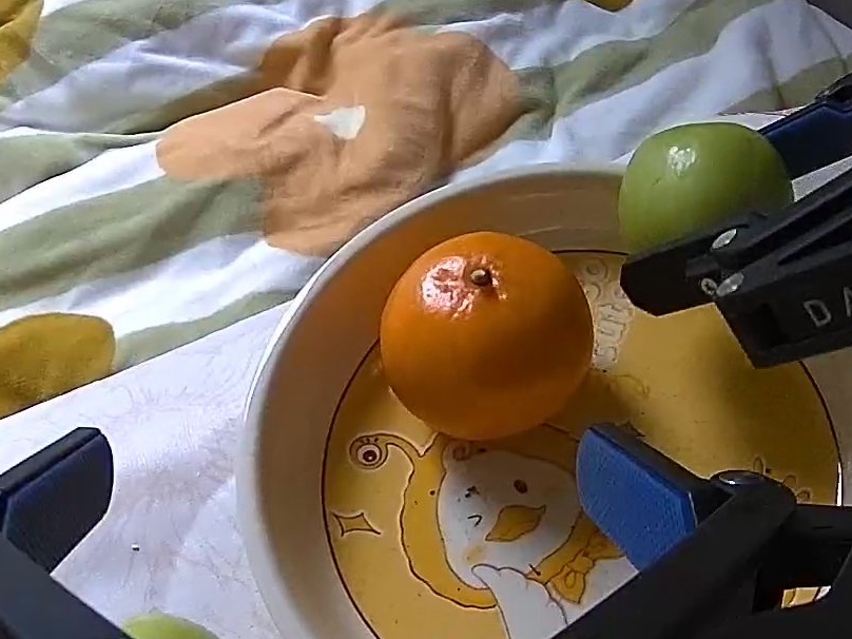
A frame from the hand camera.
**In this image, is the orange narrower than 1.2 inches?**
No

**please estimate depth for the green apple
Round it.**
8 inches

